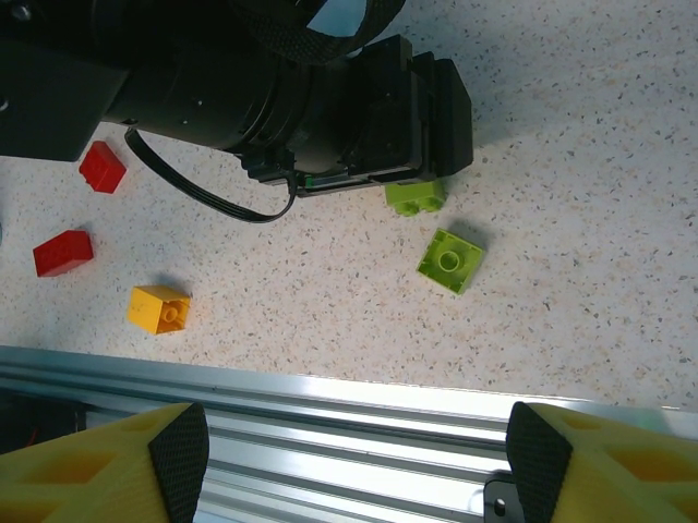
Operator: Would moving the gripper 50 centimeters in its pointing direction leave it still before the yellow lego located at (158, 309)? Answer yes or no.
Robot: no
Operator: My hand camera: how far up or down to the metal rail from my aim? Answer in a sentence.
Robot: The up/down offset of the metal rail from the tool axis, in the gripper frame, is 20.7 centimeters down.
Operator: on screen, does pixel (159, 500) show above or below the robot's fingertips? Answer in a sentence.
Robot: In the image, pixel (159, 500) is below the robot's fingertips.
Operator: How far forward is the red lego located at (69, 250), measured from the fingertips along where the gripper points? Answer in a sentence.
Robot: Projected onto the approach axis, the distance from the fingertips to the red lego located at (69, 250) comes to 32.0 centimeters.
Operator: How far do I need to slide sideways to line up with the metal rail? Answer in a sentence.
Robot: I need to move sideways to line up with the metal rail, and the move is 3.5 centimeters to the left.
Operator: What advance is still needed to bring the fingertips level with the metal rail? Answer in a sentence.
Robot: The forward distance from the fingertips along the gripper's pointing direction to the metal rail is 17.0 centimeters.
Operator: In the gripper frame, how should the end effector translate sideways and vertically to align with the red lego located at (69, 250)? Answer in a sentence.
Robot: The alignment correction needed for the red lego located at (69, 250) in the gripper's own frame is 28.6 centimeters to the left and 10.2 centimeters down.
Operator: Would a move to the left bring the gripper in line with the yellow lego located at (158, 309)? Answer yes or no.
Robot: yes
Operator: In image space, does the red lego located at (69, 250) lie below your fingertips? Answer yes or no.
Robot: No.
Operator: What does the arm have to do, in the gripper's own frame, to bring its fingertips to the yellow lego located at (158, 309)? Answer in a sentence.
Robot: In the gripper frame, the offset from the fingertips to the yellow lego located at (158, 309) is 16.5 centimeters to the left, 12.0 centimeters down and 23.7 centimeters forward.
